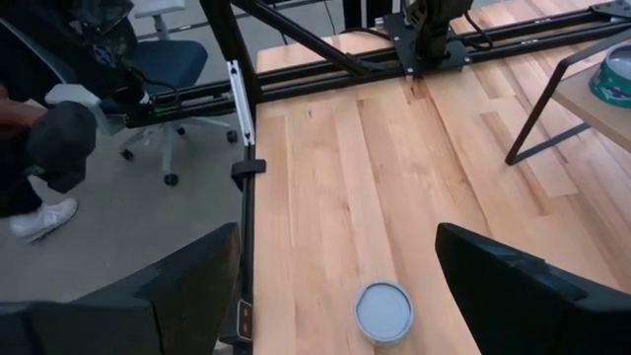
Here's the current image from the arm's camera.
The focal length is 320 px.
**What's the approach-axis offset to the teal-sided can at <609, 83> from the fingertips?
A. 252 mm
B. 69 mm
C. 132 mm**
A.

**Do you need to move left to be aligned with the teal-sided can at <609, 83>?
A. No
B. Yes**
A.

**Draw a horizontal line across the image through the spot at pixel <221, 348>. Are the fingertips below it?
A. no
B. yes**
A.

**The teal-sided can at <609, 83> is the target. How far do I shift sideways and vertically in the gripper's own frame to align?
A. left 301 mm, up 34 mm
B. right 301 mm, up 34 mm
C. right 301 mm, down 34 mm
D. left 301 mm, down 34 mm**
B.

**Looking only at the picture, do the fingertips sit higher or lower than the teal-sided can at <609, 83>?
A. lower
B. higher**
A.

